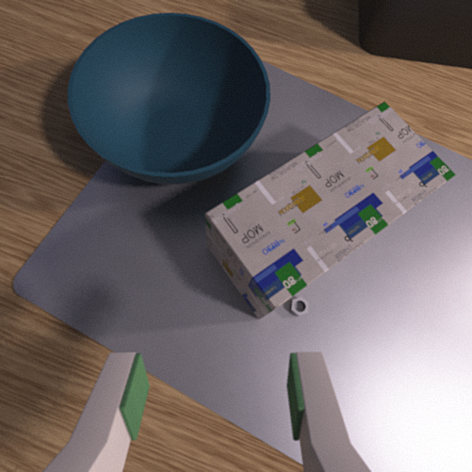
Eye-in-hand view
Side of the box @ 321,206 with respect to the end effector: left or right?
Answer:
Right
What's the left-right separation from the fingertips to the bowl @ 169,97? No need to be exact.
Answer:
Left by 6 centimetres
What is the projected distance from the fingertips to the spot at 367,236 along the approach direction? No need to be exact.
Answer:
Approx. 10 centimetres
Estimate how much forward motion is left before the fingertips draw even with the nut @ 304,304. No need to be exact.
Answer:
Approx. 12 centimetres
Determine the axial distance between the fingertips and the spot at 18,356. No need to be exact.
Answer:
Approx. 8 centimetres
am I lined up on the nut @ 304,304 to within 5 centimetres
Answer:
Nope
